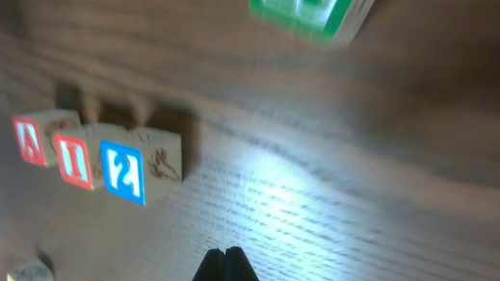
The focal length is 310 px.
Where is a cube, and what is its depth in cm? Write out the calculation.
Pixel: (38, 125)
Opposite edges: (44, 110), (53, 165)
Size in pixels = sqrt((53 - 44)^2 + (165 - 110)^2) = 56 px
Physical size ≈ 3.6 cm
Distance from the camera = focal length * physical size / size in pixels = 310 * 3.6 / 56 = 19.9 cm
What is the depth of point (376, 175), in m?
0.121
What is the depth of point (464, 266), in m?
0.114
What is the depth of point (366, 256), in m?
0.133
